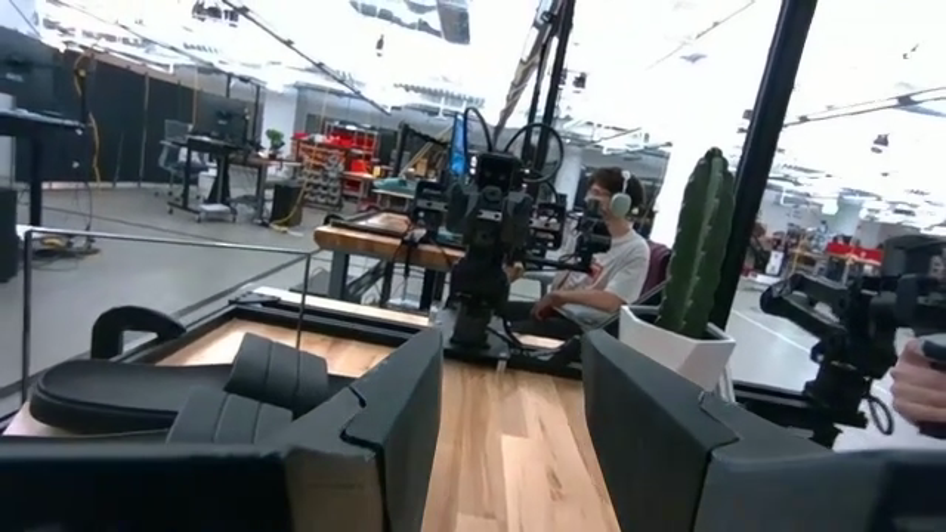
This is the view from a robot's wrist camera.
Input: How far must the fingertips go to be at the black slide @ (96, 396)?
A) 36.8 cm B) 56.7 cm C) 87.5 cm
Output: A)
Input: How far ahead, along the approach direction, is the strap @ (277, 374) from the gripper fingers?
A) 36.3 cm B) 21.7 cm C) 60.6 cm D) 101.2 cm
Output: B)
Input: How should I move — left/right, up/down — so the gripper aims at the strap @ (277, 374)?
A) 16.2 cm right, then 14.3 cm up B) 16.2 cm left, then 14.3 cm down C) 16.2 cm left, then 14.3 cm up D) 16.2 cm right, then 14.3 cm down
Output: B)
